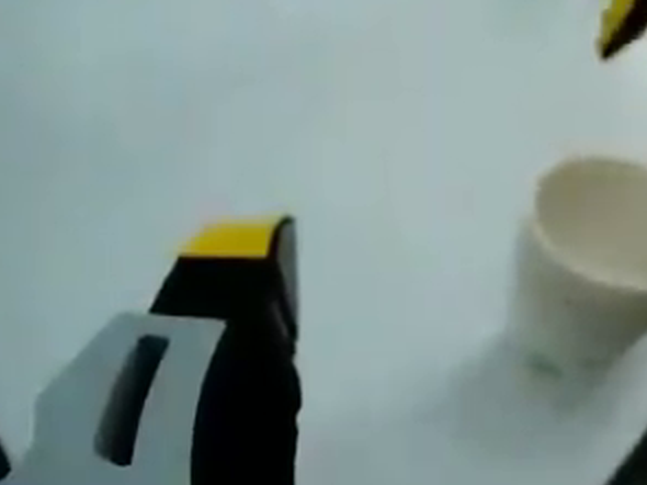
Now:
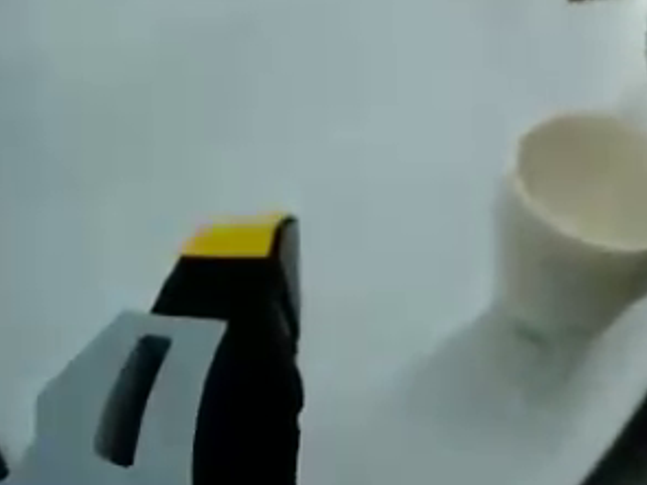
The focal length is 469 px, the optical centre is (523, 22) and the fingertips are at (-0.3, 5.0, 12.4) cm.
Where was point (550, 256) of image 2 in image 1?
[565, 294]
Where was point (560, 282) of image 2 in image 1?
[573, 318]
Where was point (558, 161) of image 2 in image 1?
[574, 204]
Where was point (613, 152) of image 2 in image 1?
[626, 195]
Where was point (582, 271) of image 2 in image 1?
[595, 308]
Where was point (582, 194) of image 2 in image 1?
[596, 235]
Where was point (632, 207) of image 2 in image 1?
[643, 247]
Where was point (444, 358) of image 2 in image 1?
[456, 383]
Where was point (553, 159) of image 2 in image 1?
[570, 202]
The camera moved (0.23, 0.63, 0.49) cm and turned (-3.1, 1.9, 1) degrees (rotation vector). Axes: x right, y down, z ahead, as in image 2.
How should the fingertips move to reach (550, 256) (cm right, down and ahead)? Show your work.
Match in image 1: (565, 294)
Lens distortion: too large to triangulate
Estimated depth ≈ 14.1 cm
Right of the camera ≈ 0.9 cm
Down from the camera ≈ 7.7 cm
Offset = (right, down, depth) - fingertips = (0.9, 7.7, 14.1) - (-0.3, 5.0, 12.4) = (1.2, 2.7, 1.7) cm
Between the fingers? no
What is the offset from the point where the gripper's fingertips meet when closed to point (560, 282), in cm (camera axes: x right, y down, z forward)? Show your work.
Match in image 1: (573, 318)
Lens distortion: too large to triangulate
Estimated depth ≈ 14.3 cm
Right of the camera ≈ 1.3 cm
Down from the camera ≈ 8.9 cm
Offset = (right, down, depth) - fingertips = (1.3, 8.9, 14.3) - (-0.3, 5.0, 12.4) = (1.6, 3.9, 1.9) cm
Between the fingers? no
